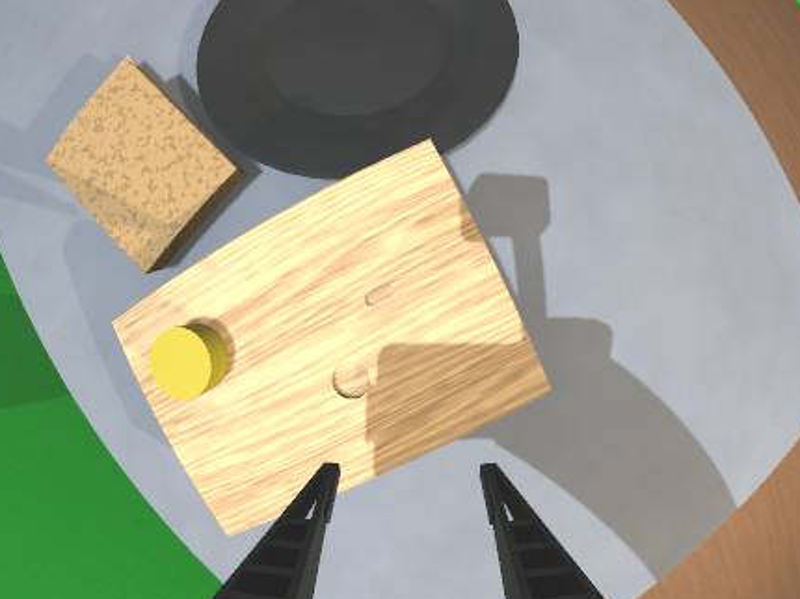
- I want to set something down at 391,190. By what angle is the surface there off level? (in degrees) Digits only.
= 0
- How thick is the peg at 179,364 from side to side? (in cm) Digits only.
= 3.1
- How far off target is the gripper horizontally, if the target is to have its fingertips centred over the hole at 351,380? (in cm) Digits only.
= 2.8
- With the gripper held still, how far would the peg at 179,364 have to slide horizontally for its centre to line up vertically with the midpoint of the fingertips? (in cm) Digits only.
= 9.9
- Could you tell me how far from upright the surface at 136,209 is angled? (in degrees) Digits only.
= 77
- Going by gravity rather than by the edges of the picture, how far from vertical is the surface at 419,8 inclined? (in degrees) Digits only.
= 90
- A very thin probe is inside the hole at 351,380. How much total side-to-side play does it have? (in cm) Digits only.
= 1.7
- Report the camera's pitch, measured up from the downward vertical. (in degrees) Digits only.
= 1
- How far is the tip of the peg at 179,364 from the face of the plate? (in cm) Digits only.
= 1.9
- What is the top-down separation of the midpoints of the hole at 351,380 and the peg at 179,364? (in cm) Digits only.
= 7.3
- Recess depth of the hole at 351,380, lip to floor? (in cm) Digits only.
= 0.4
